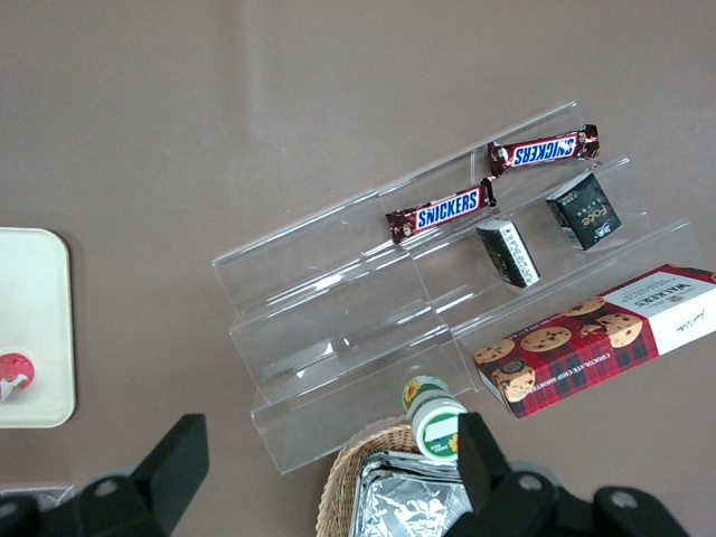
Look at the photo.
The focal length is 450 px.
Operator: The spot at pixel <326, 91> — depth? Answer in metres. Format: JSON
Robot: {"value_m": 0.549}
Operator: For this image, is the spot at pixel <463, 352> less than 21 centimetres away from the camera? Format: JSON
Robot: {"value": false}
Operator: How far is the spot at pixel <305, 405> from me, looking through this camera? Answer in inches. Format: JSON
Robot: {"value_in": 20.5}
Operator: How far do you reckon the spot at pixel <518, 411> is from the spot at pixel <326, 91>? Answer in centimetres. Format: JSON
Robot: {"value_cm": 42.0}
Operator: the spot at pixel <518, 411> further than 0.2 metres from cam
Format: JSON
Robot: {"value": true}
